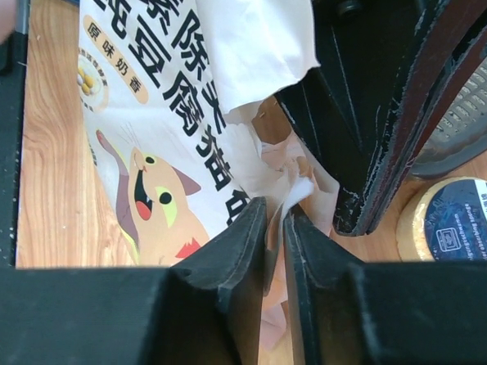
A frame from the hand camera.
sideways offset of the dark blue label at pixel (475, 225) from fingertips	6.8 inches to the right.
